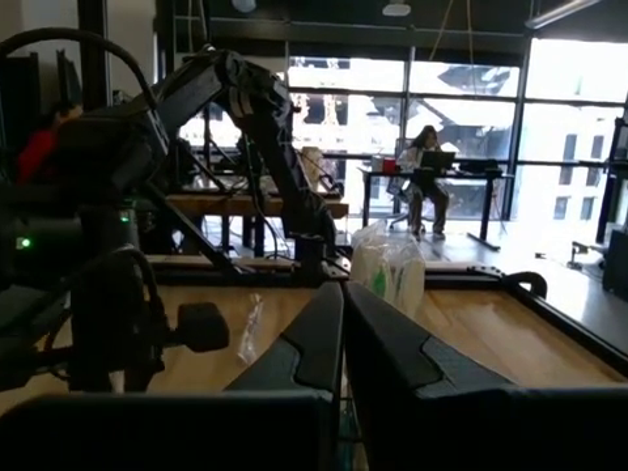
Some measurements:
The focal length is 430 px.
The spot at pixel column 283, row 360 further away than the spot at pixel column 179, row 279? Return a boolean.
False

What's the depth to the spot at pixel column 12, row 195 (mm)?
292

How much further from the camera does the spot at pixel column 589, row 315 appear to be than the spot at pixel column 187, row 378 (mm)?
2208

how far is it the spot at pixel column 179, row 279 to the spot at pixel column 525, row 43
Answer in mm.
4636

